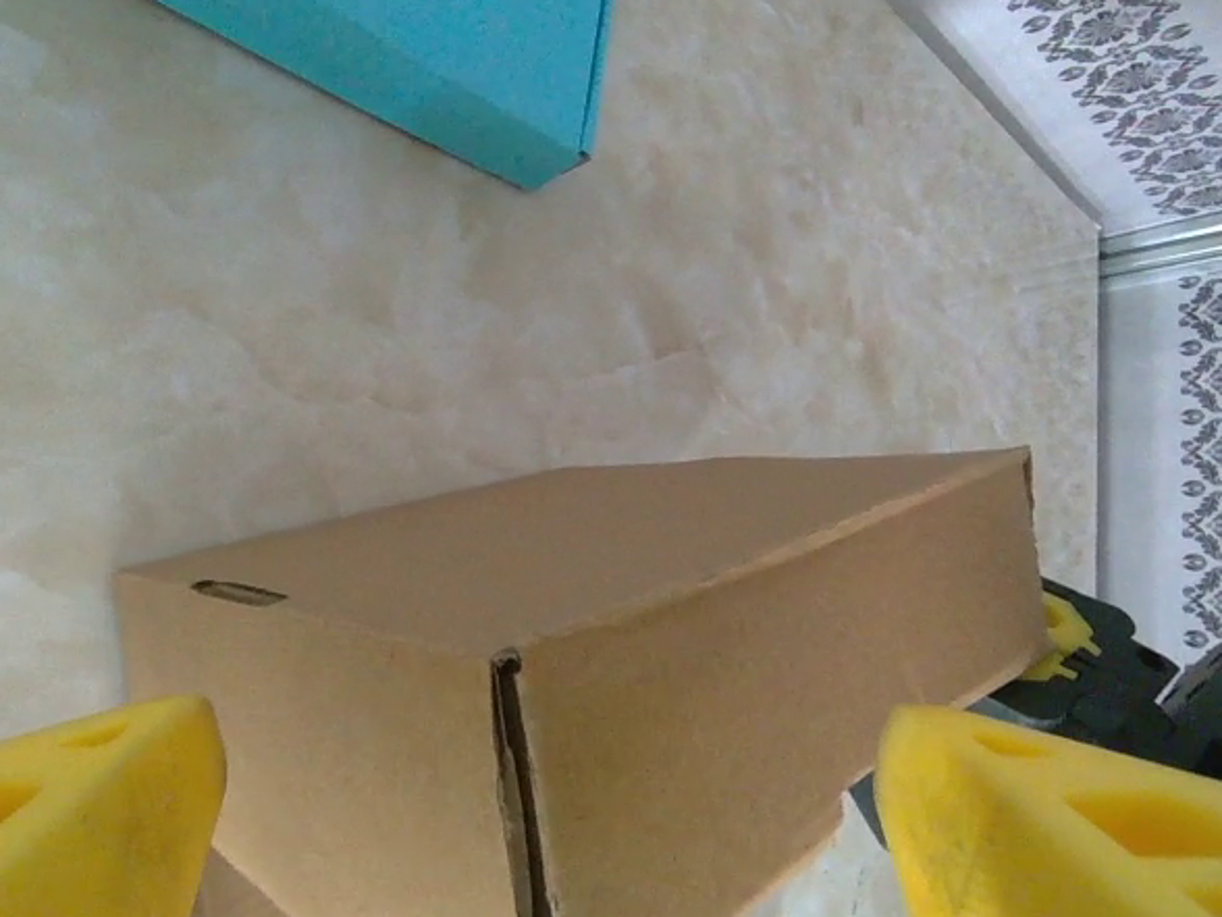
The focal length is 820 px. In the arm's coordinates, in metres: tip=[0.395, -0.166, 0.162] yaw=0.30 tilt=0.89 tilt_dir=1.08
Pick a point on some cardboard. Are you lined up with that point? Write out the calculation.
Cardboard: pixel (572, 701)
Spot straight below the gripper: (490, 725)
Offset right in the image ≈ 0.010 m
Offset up in the image ≈ 0.002 m
Image right, in the arm's axes = (cos(yaw), sin(yaw)) = (cos(0.30), sin(0.30)) = (0.955, 0.296)
Image up, in the arm's axes = (-sin(yaw), cos(yaw)) = (-0.296, 0.955)
Move = offset right × image right + offset up × image up = 0.010 × (0.955, 0.296) + 0.002 × (-0.296, 0.955) = (0.009, 0.005) m
Target = tip + move = (0.395, -0.166) + (0.009, 0.005) = (0.404, -0.161) m
Length of the move = √(0.009² + 0.005²) = 0.010 m
Lined up (within 0.02 m)? 0.010 < 0.02, so yes
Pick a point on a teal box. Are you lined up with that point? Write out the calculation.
Teal box: pixel (462, 40)
Spot straight below the gripper: (490, 725)
Offset right in the image ≈ 0.063 m (as if seen from straight overhead; perspective puts the point's pixel left of the landing spot)
Offset up in the image ≈ 0.169 m
Image right, in the arm's axes = (cos(yaw), sin(yaw)) = (cos(0.30), sin(0.30)) = (0.955, 0.296)
Image up, in the arm's axes = (-sin(yaw), cos(yaw)) = (-0.296, 0.955)
Move = offset right × image right + offset up × image up = 0.063 × (0.955, 0.296) + 0.169 × (-0.296, 0.955) = (0.010, 0.180) m
Target = tip + move = (0.395, -0.166) + (0.010, 0.180) = (0.405, 0.014) m
Length of the move = √(0.010² + 0.180²) = 0.180 m
Lined up (within 0.02 m)? 0.180 ≥ 0.02, so no
